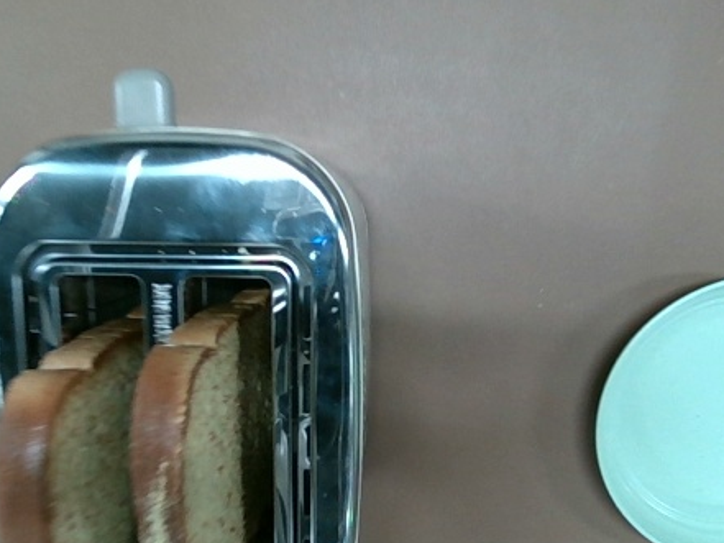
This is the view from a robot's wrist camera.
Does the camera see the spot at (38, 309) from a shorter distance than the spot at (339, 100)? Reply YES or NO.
YES
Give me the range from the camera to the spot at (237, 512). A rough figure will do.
25cm
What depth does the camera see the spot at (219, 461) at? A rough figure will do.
23cm
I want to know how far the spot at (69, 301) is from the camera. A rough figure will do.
25cm
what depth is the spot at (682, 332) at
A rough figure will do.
42cm
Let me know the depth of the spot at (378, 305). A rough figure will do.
43cm
